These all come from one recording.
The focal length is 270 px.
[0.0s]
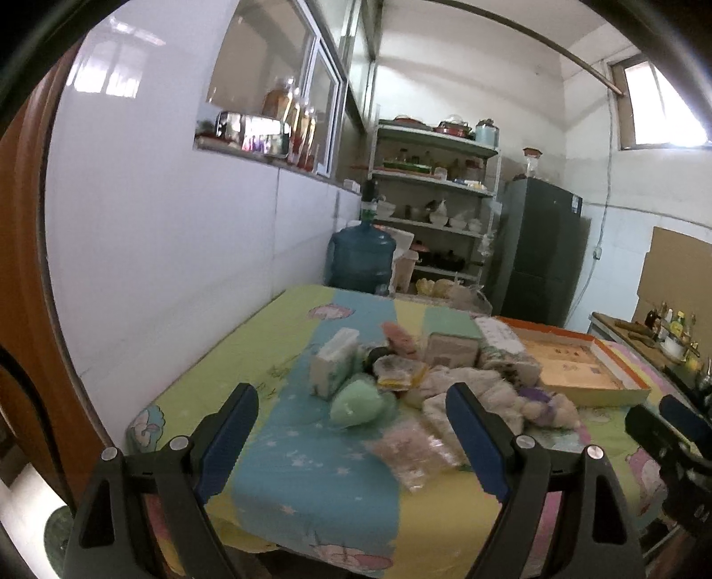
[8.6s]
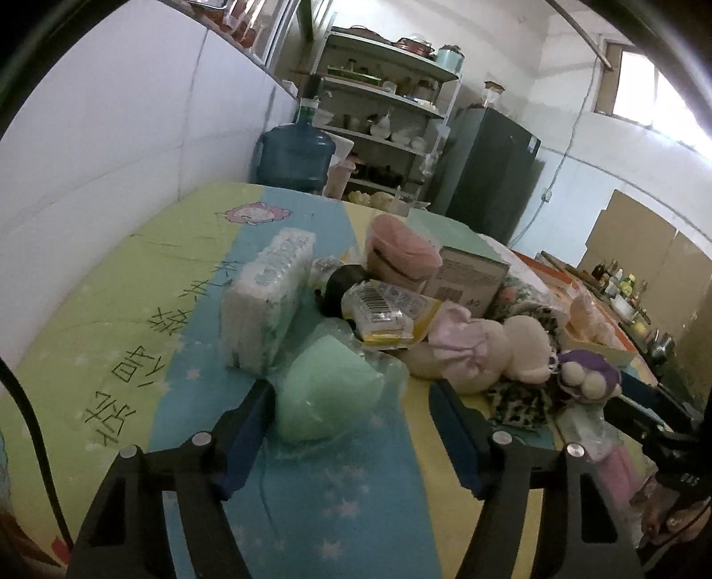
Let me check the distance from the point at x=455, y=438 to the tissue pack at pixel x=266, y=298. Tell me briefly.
About 8.9 cm, straight-line.

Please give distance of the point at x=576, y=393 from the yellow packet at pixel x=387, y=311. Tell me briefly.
Around 13.8 cm.

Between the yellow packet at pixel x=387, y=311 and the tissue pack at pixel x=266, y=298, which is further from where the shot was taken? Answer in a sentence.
The yellow packet, it's more distant.

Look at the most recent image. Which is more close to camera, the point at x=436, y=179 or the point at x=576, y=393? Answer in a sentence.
The closer one is the point at x=576, y=393.

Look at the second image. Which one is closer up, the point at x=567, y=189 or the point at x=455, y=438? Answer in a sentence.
The point at x=455, y=438 is nearer the lens.

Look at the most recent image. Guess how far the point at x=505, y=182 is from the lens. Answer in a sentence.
The point at x=505, y=182 sits about 167.6 cm away.

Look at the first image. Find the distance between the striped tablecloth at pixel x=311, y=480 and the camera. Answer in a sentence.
It's roughly 18.2 cm from the lens.

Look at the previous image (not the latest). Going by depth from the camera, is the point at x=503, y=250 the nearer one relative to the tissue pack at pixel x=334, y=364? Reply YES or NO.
NO

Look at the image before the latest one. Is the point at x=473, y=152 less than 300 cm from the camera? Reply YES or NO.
YES

